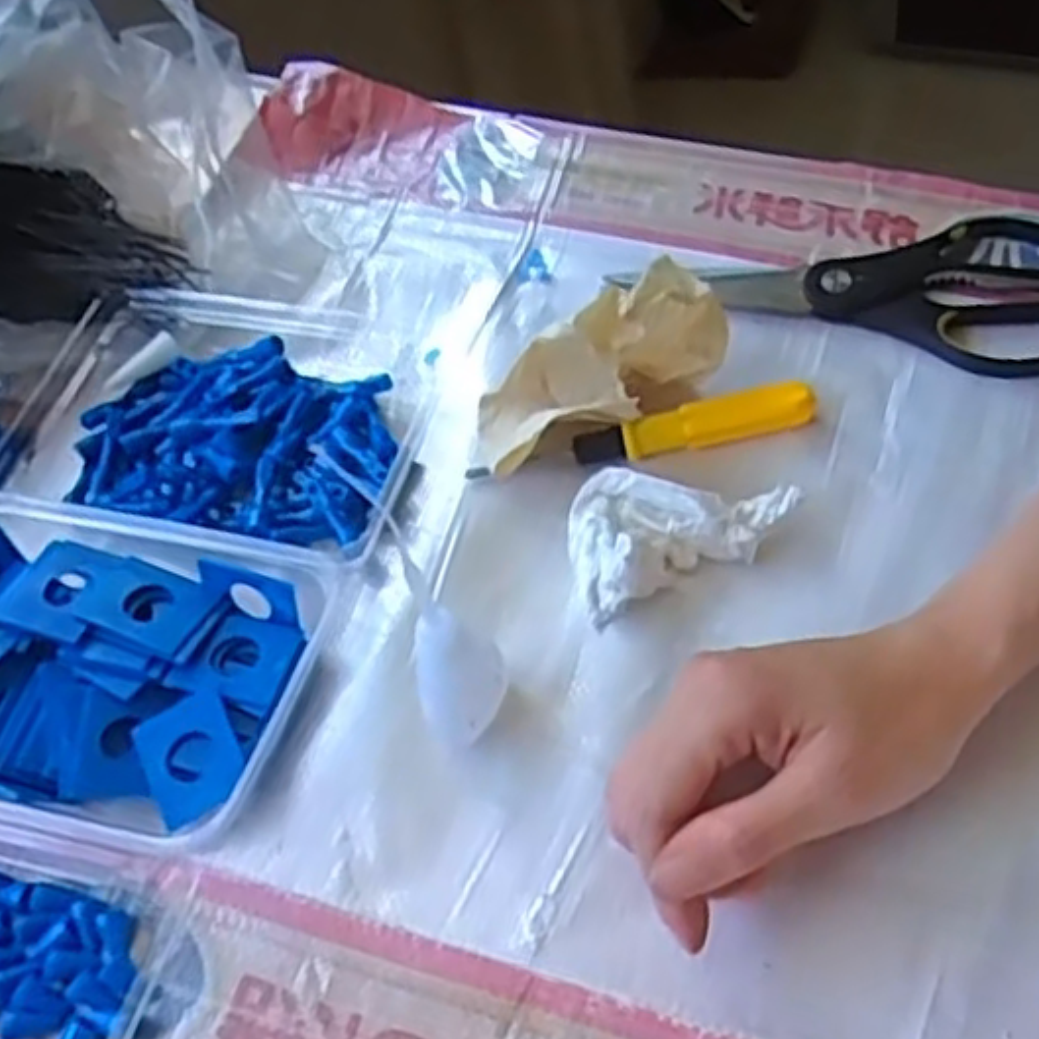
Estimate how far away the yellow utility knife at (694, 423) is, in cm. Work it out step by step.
Edges: (573, 455), (817, 399)
Physical span across the line of sight ≈ 10.3 cm
Span in pixels = √((817 - 573)² + (455 - 399)²) = 250 px
Focal length ≈ 1180 px
Depth = focal length × physical span / span in pixels = 1180 × 10.3 / 250 = 48.6 cm
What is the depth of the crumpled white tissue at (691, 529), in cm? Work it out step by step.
Edges: (574, 588), (802, 491)
Physical span across the line of sight ≈ 9.6 cm
Span in pixels = √((802 - 574)² + (588 - 491)²) = 248 px
Depth = focal length × physical span / span in pixels = 1180 × 9.6 / 248 = 45.7 cm
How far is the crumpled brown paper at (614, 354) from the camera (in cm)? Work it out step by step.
Edges: (474, 439), (725, 310)
Physical span across the line of sight ≈ 11.6 cm
Span in pixels = √((725 - 474)² + (439 - 310)²) = 282 px
Depth = focal length × physical span / span in pixels = 1180 × 11.6 / 282 = 48.5 cm
